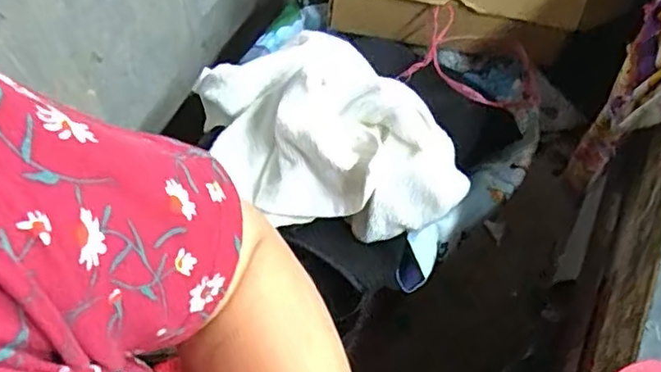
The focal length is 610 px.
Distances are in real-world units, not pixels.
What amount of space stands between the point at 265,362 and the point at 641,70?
0.363 m

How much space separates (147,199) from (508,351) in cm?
96.1

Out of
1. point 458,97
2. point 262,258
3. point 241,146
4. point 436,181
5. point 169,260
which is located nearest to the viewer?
point 169,260

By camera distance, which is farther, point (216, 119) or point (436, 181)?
point (216, 119)

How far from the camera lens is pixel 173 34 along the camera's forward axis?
0.671 metres

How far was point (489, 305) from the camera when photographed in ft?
3.600

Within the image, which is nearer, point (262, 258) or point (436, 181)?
point (262, 258)

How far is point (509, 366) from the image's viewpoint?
1044 mm

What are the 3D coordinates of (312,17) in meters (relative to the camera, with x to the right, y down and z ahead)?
(-0.021, -0.192, 0.692)

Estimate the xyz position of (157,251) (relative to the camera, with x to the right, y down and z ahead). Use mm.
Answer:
(-66, 25, 230)

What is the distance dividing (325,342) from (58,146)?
0.163 meters

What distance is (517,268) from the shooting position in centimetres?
110.6

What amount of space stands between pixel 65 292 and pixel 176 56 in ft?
1.775

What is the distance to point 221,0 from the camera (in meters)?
0.716

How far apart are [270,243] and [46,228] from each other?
157mm

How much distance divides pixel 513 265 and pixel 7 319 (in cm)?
104.2

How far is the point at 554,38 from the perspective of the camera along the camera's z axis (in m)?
0.661

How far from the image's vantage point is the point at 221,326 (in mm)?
293

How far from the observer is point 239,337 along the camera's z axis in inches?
11.37

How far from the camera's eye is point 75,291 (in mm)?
192

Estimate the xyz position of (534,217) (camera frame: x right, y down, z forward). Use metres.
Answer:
(0.375, 0.058, 1.116)

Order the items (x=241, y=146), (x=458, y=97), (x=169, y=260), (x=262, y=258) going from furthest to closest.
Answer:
1. (x=458, y=97)
2. (x=241, y=146)
3. (x=262, y=258)
4. (x=169, y=260)

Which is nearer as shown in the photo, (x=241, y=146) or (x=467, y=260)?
(x=241, y=146)
